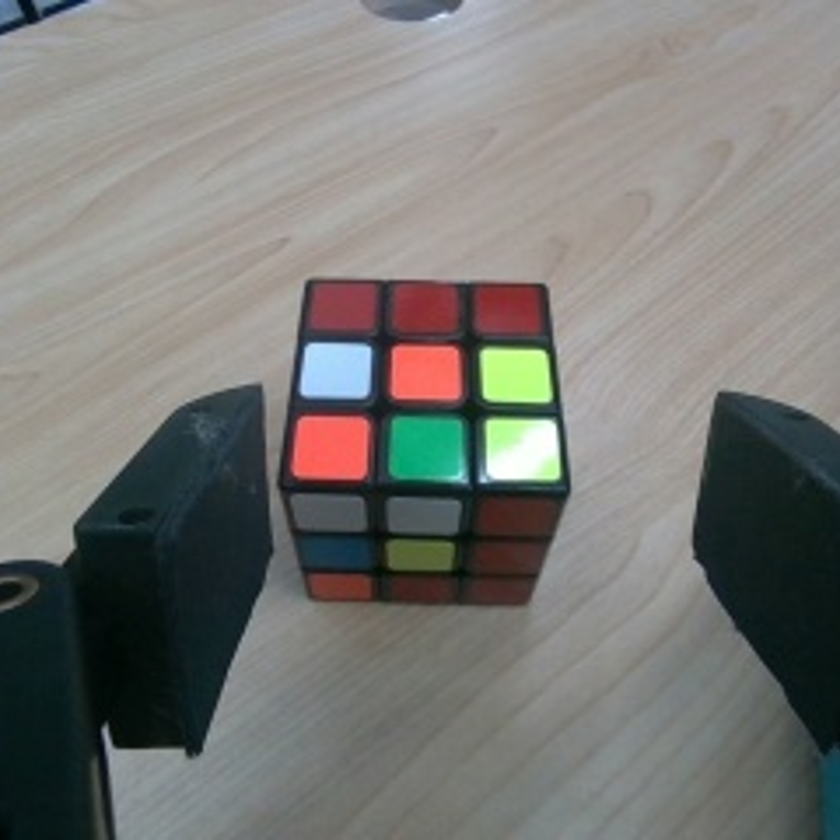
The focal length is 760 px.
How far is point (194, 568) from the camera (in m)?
0.077
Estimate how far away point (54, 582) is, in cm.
6.9
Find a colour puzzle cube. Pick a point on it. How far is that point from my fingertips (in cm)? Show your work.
Where the fingertips would meet: pixel (481, 471), depth ≈ 11.4 cm
Colour puzzle cube: pixel (425, 477), depth ≈ 14.5 cm
Forward = object depth - fingertip depth = 14.5 - 11.4 = 3.1 cm
Right of the fingertips ≈ -0.8 cm
Down from the fingertips ≈ 0.3 cm
Distance = √(forward² + right² + down²) = √(3.1² + (-0.8)² + 0.3²) = 3.2 cm
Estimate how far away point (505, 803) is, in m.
0.164
